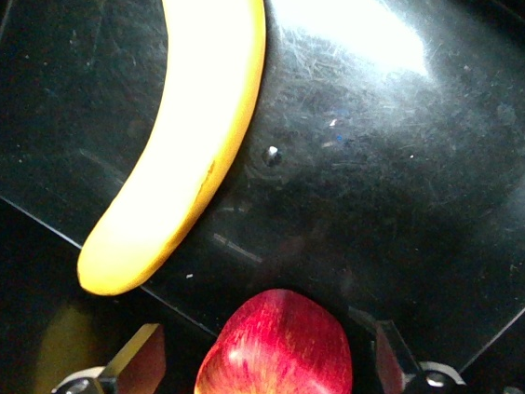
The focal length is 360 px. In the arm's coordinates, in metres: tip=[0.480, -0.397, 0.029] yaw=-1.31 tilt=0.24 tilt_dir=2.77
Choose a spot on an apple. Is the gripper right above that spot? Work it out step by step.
Apple: pixel (278, 358)
Where the gripper would land: (272, 330)
Error right in the picture ≈ 0.007 m
Error up in the picture ≈ 0.002 m
Picture right, in the arm's axes = (cos(yaw), sin(yaw)) = (cos(-1.31), sin(-1.31)) = (0.258, -0.966)
Picture up, in the arm's axes = (-sin(yaw), cos(yaw)) = (0.966, 0.258)
Move = error right · picture right + error up · picture up = 0.007 · (0.258, -0.966) + 0.002 · (0.966, 0.258) = (0.004, -0.006) m
Target = tip + move = (0.480, -0.397) + (0.004, -0.006) = (0.484, -0.403) m
Length of the move = √(0.004² + (-0.006)²) = 0.007 m
Lined up (within 0.02 m)? 0.007 < 0.02, so yes
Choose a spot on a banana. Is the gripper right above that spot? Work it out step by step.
Banana: pixel (214, 13)
Where the gripper would land: (272, 330)
Error right in the picture ≈ -0.018 m
Error up in the picture ≈ 0.133 m
Picture right, in the arm's axes = (cos(yaw), sin(yaw)) = (cos(-1.31), sin(-1.31)) = (0.258, -0.966)
Picture up, in the arm's axes = (-sin(yaw), cos(yaw)) = (0.966, 0.258)
Move = error right · picture right + error up · picture up = -0.018 · (0.258, -0.966) + 0.133 · (0.966, 0.258) = (0.124, 0.052) m
Target = tip + move = (0.480, -0.397) + (0.124, 0.052) = (0.604, -0.345) m
Length of the move = √(0.124² + 0.052²) = 0.134 m
Lined up (within 0.02 m)? 0.134 ≥ 0.02, so no
